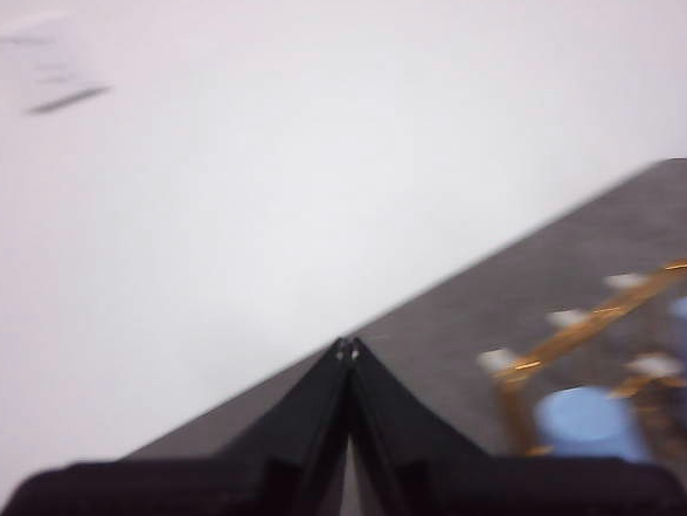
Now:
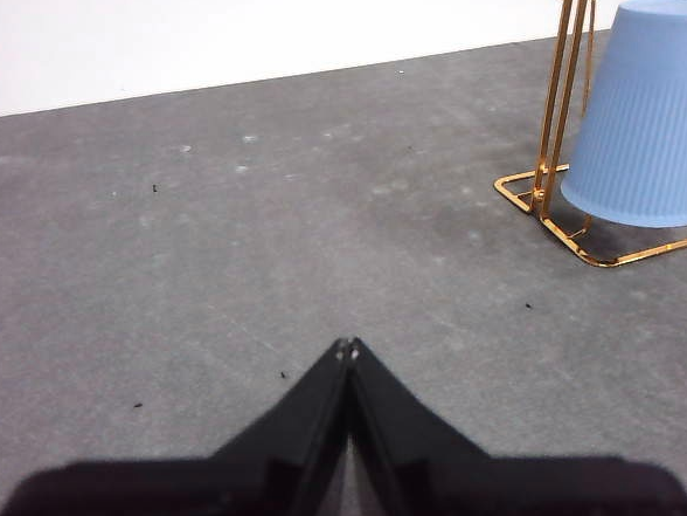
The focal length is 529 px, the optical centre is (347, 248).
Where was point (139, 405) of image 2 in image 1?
out of view
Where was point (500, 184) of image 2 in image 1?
hidden
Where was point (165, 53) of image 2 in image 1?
[177, 392]
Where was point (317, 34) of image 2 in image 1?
[294, 329]
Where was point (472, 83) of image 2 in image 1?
[431, 342]
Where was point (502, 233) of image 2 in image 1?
out of view
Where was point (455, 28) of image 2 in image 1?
[400, 281]
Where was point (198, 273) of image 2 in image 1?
out of view
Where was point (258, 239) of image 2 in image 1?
out of view
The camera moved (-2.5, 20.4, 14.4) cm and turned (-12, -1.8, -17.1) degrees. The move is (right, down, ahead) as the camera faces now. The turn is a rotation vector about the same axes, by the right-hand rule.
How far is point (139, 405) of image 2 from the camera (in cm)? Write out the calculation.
Match in image 1: out of view, so can't triangulate
Depth: about 26.6 cm
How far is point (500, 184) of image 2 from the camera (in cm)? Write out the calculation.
Match in image 1: hidden, so can't triangulate
Depth: about 42.6 cm
